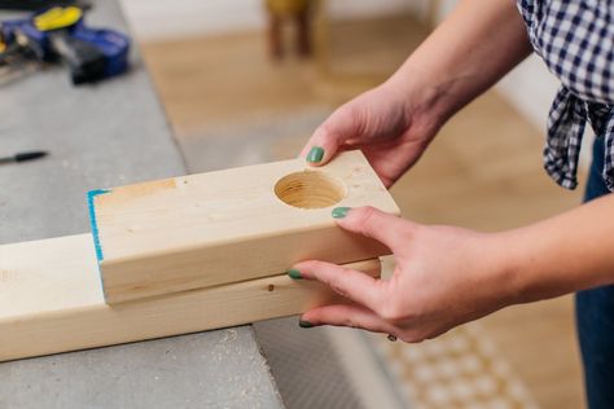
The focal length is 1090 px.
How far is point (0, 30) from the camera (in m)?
1.233
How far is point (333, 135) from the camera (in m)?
0.943
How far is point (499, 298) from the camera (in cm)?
82.1
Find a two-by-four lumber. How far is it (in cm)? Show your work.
Location: (229, 225)
Edges: (97, 249), (390, 197)
Span in the image = √((390 − 97)² + (249 − 197)²) = 298 px
Actual span ≈ 23.0 cm
Depth = focal length × actual span ÷ span in the image = 1090 × 23.0 ÷ 298 = 84.1 cm
